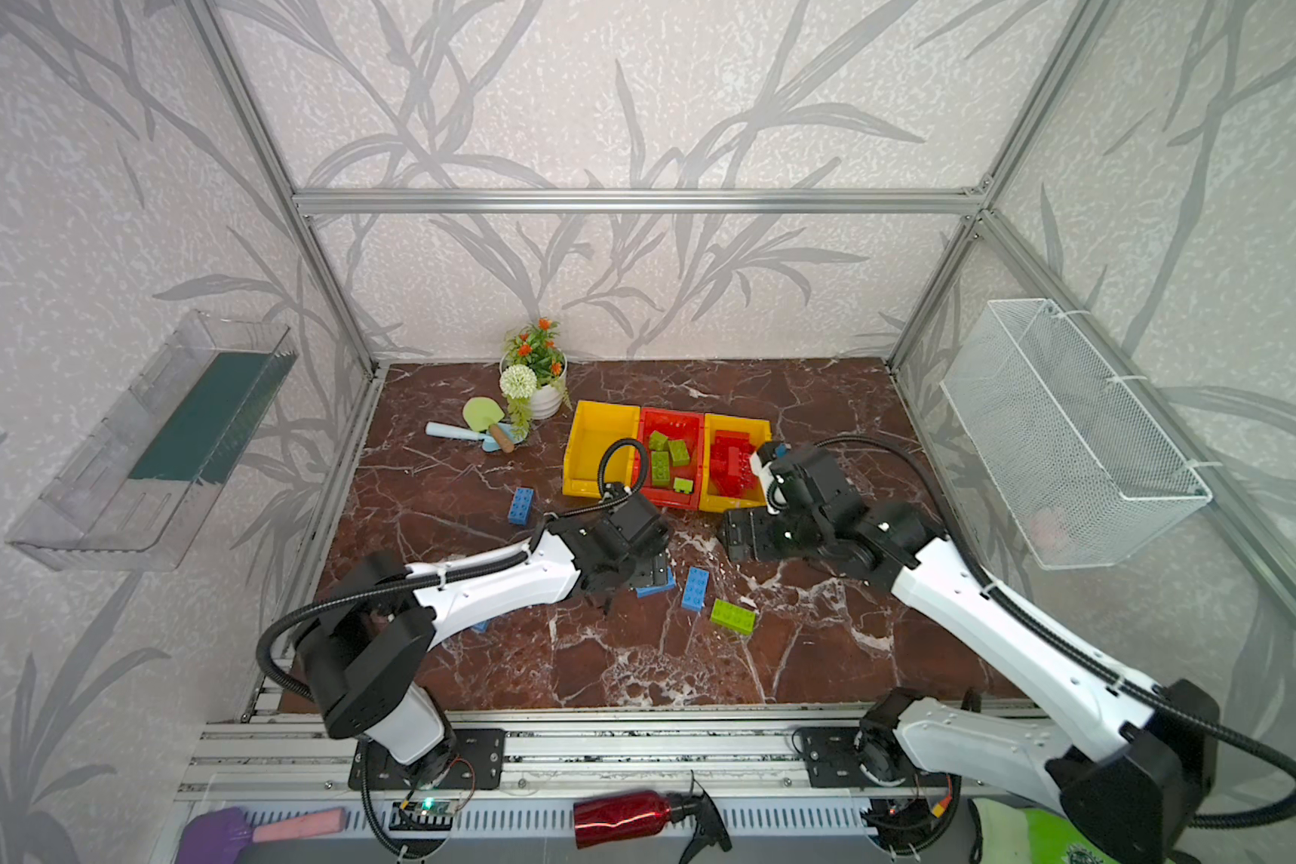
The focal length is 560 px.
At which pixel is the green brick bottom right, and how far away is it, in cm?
(726, 613), 86.6 cm
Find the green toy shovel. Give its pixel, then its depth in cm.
(481, 415), 113.5 cm
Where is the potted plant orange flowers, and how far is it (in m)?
(533, 375), 1.008 m
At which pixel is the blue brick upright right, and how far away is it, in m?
(692, 599), 0.881 m
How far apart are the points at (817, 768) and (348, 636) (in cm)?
63.6
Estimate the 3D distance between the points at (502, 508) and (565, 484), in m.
0.124
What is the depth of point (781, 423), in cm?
113.0
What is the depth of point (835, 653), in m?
0.847
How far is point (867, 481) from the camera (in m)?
1.041
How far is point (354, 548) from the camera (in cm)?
95.4
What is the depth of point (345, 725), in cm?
42.6
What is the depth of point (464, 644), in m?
0.853
